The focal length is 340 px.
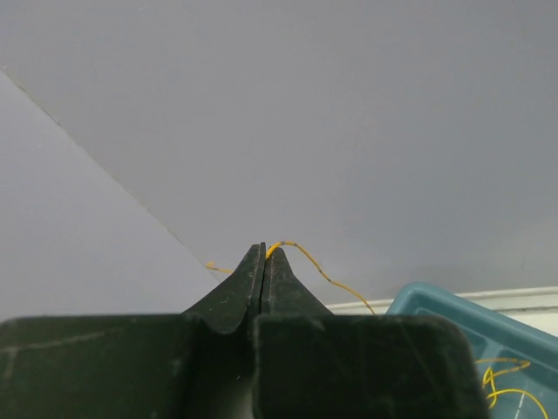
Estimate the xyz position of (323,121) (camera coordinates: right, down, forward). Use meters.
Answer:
(0.047, -0.103, 0.378)

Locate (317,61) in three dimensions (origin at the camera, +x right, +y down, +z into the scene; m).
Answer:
(0.035, -0.148, 0.329)

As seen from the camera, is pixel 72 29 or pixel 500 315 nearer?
pixel 72 29

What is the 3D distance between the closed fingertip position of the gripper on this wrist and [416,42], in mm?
262

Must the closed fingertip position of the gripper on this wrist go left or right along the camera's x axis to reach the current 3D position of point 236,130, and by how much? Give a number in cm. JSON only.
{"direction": "left", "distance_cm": 4.7}

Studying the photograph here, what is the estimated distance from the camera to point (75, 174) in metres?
0.436

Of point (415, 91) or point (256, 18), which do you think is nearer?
point (256, 18)

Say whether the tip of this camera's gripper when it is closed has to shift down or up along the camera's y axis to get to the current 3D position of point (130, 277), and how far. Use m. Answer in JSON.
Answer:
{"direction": "down", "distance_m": 0.073}

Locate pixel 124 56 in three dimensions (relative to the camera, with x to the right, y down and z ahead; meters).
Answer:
(-0.164, -0.165, 0.352)

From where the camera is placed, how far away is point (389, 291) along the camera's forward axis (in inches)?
24.40

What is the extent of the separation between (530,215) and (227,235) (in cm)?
43.0

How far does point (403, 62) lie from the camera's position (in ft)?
1.043

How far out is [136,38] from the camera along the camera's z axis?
337 millimetres

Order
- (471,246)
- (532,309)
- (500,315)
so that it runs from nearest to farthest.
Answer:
(500,315), (471,246), (532,309)

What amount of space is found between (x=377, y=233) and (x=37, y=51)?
0.473m

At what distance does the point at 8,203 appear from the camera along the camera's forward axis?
35.5 centimetres

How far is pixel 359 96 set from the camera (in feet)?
1.147

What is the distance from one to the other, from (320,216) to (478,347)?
292 millimetres

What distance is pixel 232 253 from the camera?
60.2 cm

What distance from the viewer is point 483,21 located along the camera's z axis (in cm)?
28.3

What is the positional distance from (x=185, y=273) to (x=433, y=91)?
0.465 meters

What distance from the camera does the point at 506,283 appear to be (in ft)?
1.804

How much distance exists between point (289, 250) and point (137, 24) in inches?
14.89

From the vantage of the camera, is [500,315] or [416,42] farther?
[500,315]

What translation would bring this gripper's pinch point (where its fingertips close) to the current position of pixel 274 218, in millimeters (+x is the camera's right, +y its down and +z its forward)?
(-5, -10, 366)

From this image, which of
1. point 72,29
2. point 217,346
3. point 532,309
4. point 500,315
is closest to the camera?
point 217,346
